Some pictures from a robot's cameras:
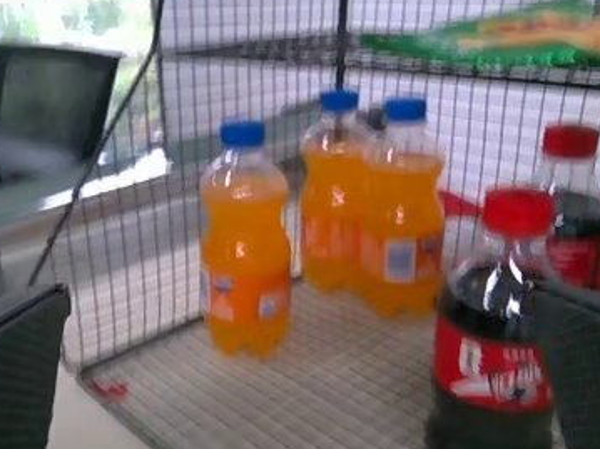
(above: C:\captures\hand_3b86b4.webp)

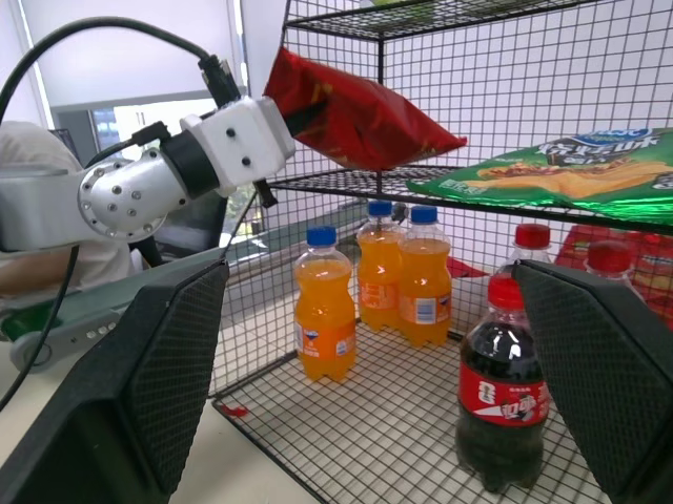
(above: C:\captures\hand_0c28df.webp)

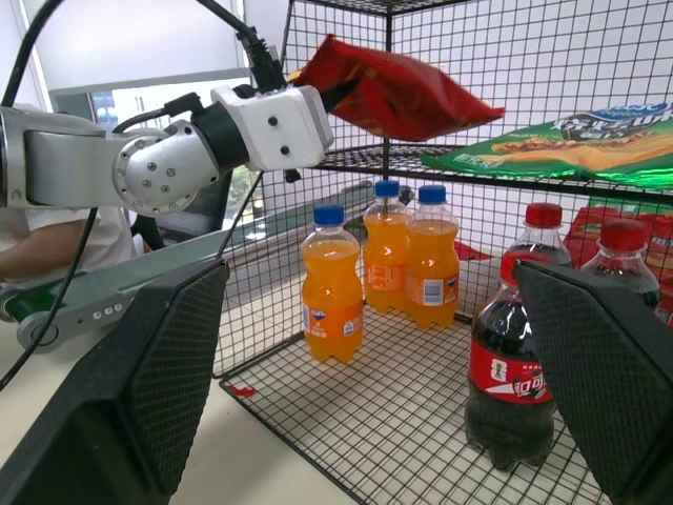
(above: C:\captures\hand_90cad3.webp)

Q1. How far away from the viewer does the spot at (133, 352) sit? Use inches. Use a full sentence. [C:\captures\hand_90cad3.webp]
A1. Measured from the camera, the spot at (133, 352) is 2.4 inches away.

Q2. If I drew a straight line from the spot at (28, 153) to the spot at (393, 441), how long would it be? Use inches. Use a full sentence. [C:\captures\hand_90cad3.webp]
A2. The actual distance between the spot at (28, 153) and the spot at (393, 441) is close to 12.5 inches.

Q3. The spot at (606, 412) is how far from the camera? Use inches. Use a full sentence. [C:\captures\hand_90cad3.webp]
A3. The z-distance from the camera to the spot at (606, 412) is 2.7 inches.

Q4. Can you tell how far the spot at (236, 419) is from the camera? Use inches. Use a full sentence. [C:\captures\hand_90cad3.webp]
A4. The camera is separated from the spot at (236, 419) by 14.1 inches.

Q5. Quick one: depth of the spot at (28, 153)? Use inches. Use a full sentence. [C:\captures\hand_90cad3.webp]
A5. The spot at (28, 153) appears at a camera distance of 9.2 inches.

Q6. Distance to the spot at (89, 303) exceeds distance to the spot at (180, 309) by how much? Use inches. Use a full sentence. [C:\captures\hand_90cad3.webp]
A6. Behind the spot at (180, 309), at a greater camera distance, sits the spot at (89, 303), by 13.9 inches.

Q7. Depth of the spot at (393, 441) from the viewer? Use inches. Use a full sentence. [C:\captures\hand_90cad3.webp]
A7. The distance from the camera to the spot at (393, 441) is 12.9 inches.

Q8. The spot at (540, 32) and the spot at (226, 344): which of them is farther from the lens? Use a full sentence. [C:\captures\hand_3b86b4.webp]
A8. Looking at the spot at (540, 32) and the spot at (226, 344), the one further back is the spot at (226, 344).

